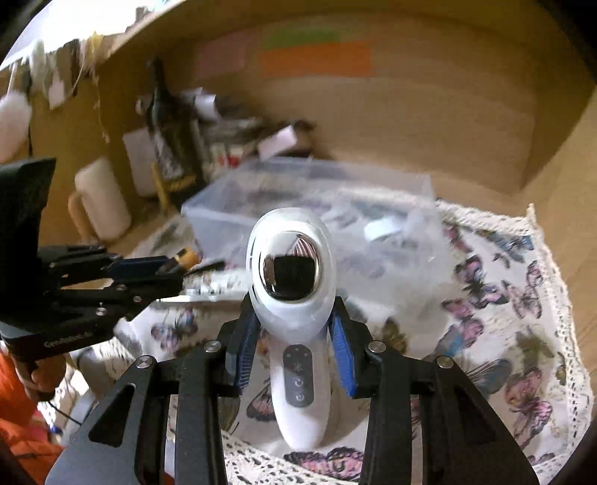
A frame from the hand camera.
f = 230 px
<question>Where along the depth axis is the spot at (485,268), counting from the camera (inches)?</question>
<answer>Roughly 8 inches from the viewpoint.</answer>
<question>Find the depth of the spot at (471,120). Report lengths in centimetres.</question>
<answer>Roughly 25 centimetres from the viewpoint.</answer>
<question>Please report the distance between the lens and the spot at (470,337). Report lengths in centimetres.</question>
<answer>Maybe 15 centimetres.</answer>
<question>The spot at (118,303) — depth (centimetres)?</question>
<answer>It's 11 centimetres away.</answer>
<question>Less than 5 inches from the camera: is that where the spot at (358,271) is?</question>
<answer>no</answer>
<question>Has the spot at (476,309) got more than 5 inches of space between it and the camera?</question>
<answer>yes</answer>
